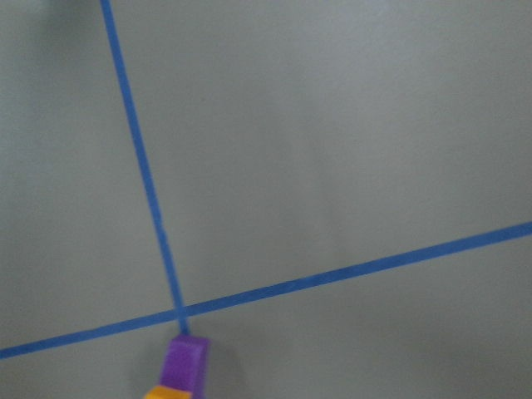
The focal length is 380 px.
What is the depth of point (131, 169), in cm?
37.7
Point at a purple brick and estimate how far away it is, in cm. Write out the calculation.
Position in the image: (184, 373)
Opposite edges: (163, 364), (206, 368)
Size in the image = √((206 − 163)² + (368 − 364)²) = 43 px
True size ≈ 3.7 cm
Distance from the camera = focal length × true size / size in the image = 380 × 3.7 / 43 = 32.7 cm
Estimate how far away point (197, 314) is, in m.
0.36
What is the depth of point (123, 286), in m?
0.37
